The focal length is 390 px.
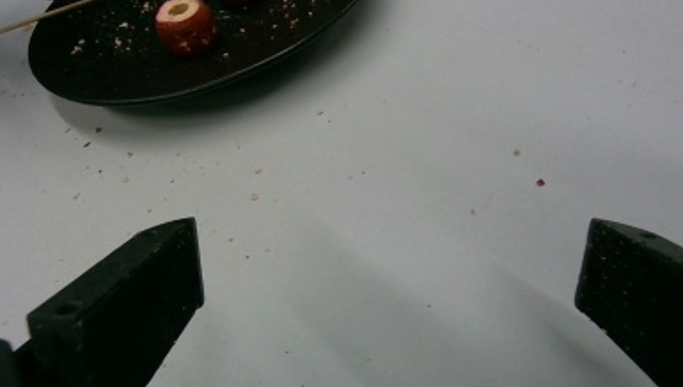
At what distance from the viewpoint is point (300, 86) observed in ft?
0.627

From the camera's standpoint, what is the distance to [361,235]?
0.137m

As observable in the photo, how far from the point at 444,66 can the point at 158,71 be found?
0.142 meters

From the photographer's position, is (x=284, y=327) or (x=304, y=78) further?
(x=304, y=78)

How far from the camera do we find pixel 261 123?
0.181 metres

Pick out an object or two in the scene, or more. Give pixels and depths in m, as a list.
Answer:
- thin wooden skewer [66, 7]: 0.245 m
- round black slate plate [157, 66]: 0.203 m

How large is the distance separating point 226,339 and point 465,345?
75 mm

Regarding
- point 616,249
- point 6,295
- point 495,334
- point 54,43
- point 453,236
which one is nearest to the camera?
point 616,249

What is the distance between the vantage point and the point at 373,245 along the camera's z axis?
13.4 cm

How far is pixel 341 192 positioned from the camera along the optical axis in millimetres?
149

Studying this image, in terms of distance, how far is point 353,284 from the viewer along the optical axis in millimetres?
127

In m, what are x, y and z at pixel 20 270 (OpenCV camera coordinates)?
(-0.130, 0.031, 0.159)

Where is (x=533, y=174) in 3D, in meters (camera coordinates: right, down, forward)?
(0.069, -0.007, 0.137)

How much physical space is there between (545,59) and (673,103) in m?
0.051

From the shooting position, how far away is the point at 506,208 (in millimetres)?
131

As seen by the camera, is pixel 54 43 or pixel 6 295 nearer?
pixel 6 295

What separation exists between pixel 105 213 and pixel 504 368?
0.164m

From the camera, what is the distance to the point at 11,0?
0.328 metres
